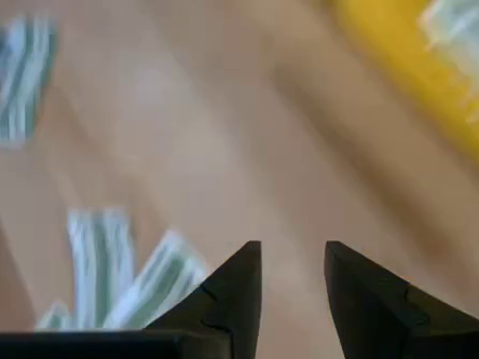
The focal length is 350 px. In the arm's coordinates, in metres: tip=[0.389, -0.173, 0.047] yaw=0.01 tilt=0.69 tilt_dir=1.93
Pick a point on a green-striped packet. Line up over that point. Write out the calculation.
Green-striped packet: pixel (10, 129)
Going straight down, the gripper lands at: (320, 266)
Offset right in the image ≈ -0.198 m
Offset up in the image ≈ 0.089 m
Image right, in the arm's axes = (cos(yaw), sin(yaw)) = (cos(0.01), sin(0.01)) = (1.000, 0.010)
Image up, in the arm's axes = (-sin(yaw), cos(yaw)) = (-0.010, 1.000)
Move = offset right × image right + offset up × image up = -0.198 × (1.000, 0.010) + 0.089 × (-0.010, 1.000) = (-0.199, 0.087) m
Target = tip + move = (0.389, -0.173) + (-0.199, 0.087) = (0.190, -0.086) m
Length of the move = √((-0.199)² + 0.087²) = 0.217 m
Lined up to begin with (within 0.02 m)? 0.217 ≥ 0.02, so no
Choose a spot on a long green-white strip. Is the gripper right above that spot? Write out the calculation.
Long green-white strip: pixel (98, 228)
Going straight down, the gripper lands at: (320, 266)
Offset right in the image ≈ -0.120 m
Offset up in the image ≈ 0.021 m
Image right, in the arm's axes = (cos(yaw), sin(yaw)) = (cos(0.01), sin(0.01)) = (1.000, 0.010)
Image up, in the arm's axes = (-sin(yaw), cos(yaw)) = (-0.010, 1.000)
Move = offset right × image right + offset up × image up = -0.120 × (1.000, 0.010) + 0.021 × (-0.010, 1.000) = (-0.120, 0.020) m
Target = tip + move = (0.389, -0.173) + (-0.120, 0.020) = (0.269, -0.153) m
Length of the move = √((-0.120)² + 0.020²) = 0.122 m
Lined up (within 0.02 m)? 0.122 ≥ 0.02, so no
